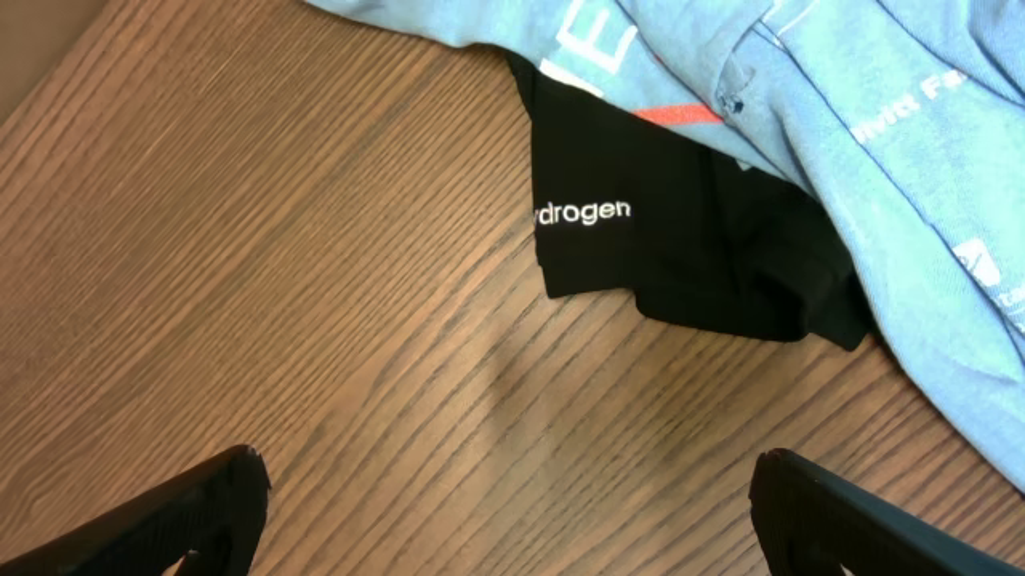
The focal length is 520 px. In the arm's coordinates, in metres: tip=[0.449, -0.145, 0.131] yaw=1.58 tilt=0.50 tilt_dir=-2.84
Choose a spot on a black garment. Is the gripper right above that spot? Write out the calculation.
Black garment: pixel (713, 239)
Going straight down, the gripper lands at: (556, 378)
Error right in the picture ≈ 0.065 m
Error up in the picture ≈ 0.060 m
Picture right, in the arm's axes = (cos(yaw), sin(yaw)) = (cos(1.58), sin(1.58)) = (-0.009, 1.000)
Picture up, in the arm's axes = (-sin(yaw), cos(yaw)) = (-1.000, -0.009)
Move = error right × picture right + error up × picture up = 0.065 × (-0.009, 1.000) + 0.060 × (-1.000, -0.009) = (-0.061, 0.064) m
Goal = tip + move = (0.449, -0.145) + (-0.061, 0.064) = (0.388, -0.081) m
Distance to move = √((-0.061)² + 0.064²) = 0.088 m
Lined up (within 0.02 m)? 0.088 ≥ 0.02, so no
